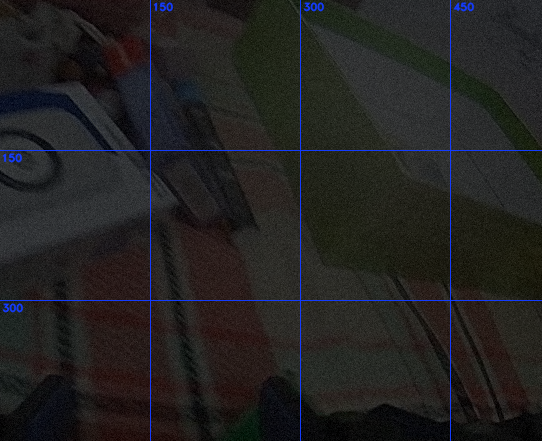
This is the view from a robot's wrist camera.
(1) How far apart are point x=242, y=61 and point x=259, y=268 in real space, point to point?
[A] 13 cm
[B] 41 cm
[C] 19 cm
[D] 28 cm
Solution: C
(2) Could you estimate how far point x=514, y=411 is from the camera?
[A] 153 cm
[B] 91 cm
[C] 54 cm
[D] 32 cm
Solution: D
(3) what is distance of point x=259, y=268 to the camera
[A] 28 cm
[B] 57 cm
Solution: A
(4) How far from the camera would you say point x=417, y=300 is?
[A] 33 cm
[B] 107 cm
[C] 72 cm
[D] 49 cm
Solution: A
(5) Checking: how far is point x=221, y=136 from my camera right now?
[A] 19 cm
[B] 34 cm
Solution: B
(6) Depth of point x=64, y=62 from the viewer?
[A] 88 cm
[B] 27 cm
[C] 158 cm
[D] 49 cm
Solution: B
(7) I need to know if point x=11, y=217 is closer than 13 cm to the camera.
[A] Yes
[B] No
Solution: B
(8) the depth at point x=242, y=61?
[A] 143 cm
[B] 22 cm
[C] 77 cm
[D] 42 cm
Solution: D
